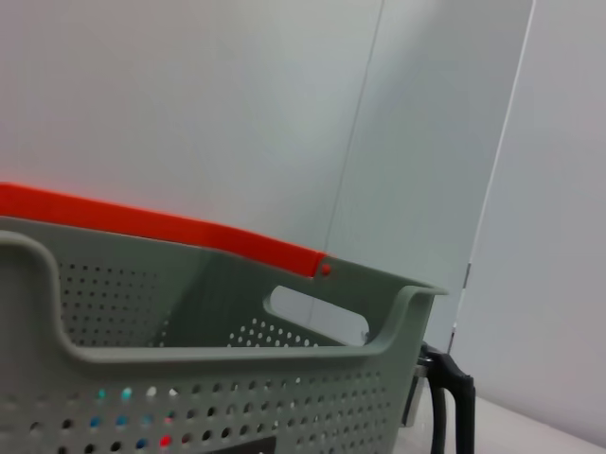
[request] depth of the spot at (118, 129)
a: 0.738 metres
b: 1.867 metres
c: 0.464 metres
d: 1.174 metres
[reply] c
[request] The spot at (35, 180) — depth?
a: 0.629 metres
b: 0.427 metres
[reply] b
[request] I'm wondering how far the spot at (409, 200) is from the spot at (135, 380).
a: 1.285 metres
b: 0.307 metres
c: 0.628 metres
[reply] c
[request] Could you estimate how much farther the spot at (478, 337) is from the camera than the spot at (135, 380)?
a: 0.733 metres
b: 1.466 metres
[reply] a
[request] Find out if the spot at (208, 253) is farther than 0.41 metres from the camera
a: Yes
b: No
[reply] a
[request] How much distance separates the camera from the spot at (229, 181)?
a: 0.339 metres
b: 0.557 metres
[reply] b
